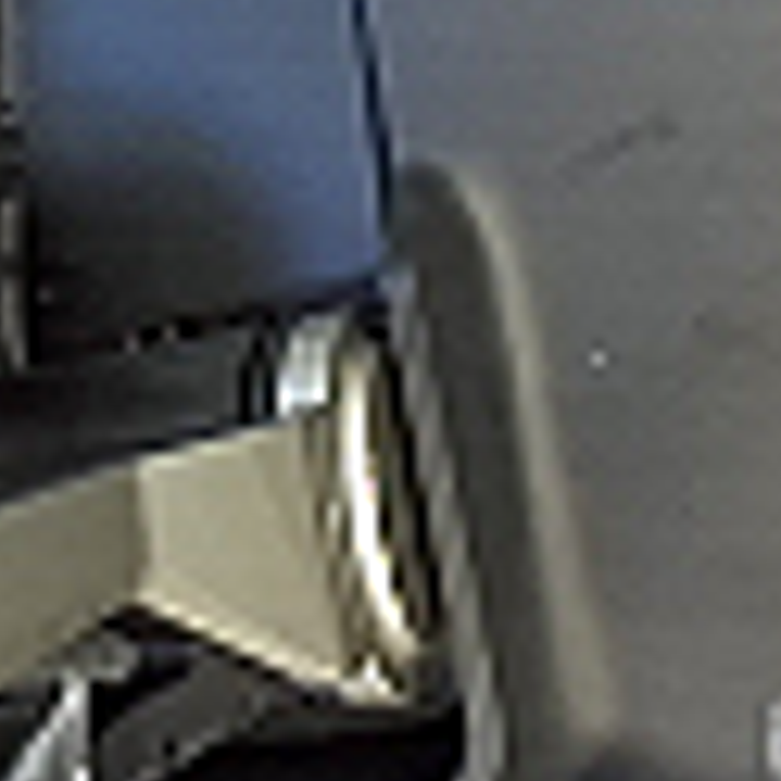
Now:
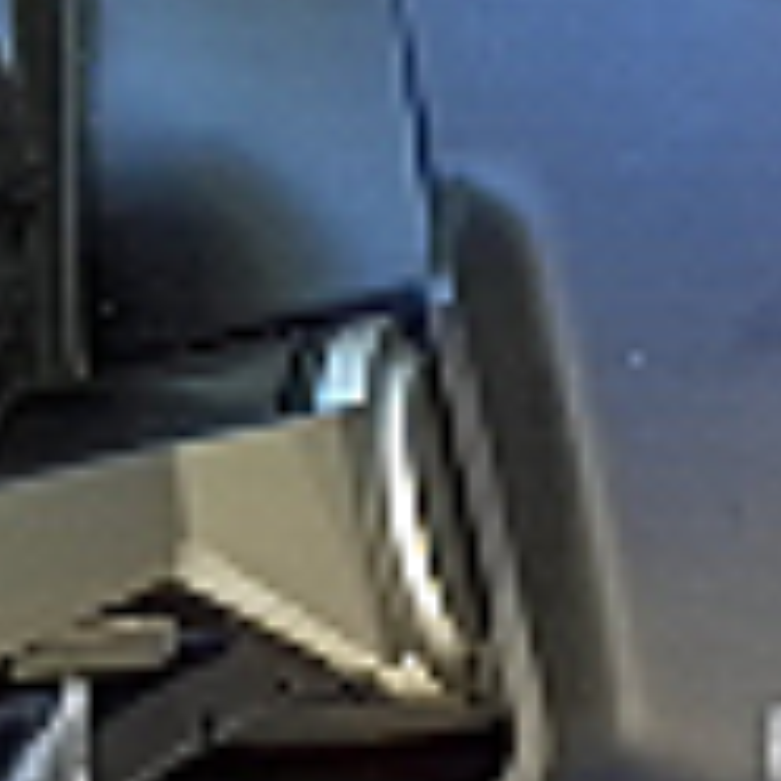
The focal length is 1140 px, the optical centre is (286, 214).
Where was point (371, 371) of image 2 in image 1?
[332, 368]
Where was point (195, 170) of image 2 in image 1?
[144, 151]
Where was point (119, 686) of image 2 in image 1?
[100, 692]
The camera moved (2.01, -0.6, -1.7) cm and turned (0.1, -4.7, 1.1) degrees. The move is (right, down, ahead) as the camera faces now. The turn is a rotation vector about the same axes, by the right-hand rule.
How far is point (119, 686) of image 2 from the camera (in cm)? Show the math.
In image 1: (100, 692)
Lens distortion: small
Corrected for the turn = (100, 692) rotated by (-0.1, 4.7, -1.1) degrees = (204, 692)
Shift in x = 204 - 119 = 85 px
Pixels from centre = 204 - 286 = -82 px
Depth = (focal length * move right - pixels from centre * move ahead) / shift = (1140 * 2.01 - (-82) * (-1.7)) / 85 = (2291.4 - 139.4) / 85 = 2152 / 85 = 25.3 cm
